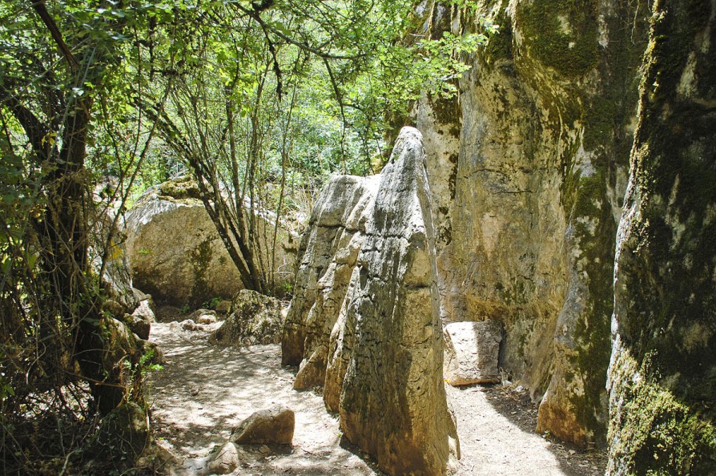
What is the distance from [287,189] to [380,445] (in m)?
9.85

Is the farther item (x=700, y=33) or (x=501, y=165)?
(x=501, y=165)

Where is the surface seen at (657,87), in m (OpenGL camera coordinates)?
(1.21, 0.61, -2.40)

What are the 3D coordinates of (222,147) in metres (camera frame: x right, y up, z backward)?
(-2.30, 1.55, -10.51)

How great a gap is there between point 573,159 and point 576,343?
176cm

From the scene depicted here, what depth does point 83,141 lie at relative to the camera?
4.30 meters

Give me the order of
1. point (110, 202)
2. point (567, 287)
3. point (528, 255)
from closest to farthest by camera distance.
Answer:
point (110, 202) → point (567, 287) → point (528, 255)

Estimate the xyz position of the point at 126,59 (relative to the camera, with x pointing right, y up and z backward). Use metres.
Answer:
(-1.76, 1.36, -4.75)

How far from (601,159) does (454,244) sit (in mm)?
3057

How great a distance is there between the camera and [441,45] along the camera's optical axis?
6.89m

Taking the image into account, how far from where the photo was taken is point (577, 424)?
17.0ft

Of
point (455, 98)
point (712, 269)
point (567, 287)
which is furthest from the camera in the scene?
point (455, 98)

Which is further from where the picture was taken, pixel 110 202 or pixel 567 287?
pixel 567 287

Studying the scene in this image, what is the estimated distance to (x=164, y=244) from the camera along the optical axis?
1148 centimetres

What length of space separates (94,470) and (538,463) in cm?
338

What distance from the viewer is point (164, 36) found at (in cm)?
448

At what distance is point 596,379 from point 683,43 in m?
3.51

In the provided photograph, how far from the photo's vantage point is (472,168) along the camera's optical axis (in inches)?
295

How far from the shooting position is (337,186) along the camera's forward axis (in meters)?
8.35

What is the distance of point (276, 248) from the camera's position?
475 inches

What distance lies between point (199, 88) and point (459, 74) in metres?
3.09

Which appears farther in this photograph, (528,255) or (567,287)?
(528,255)

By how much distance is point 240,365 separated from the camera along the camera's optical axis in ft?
26.0
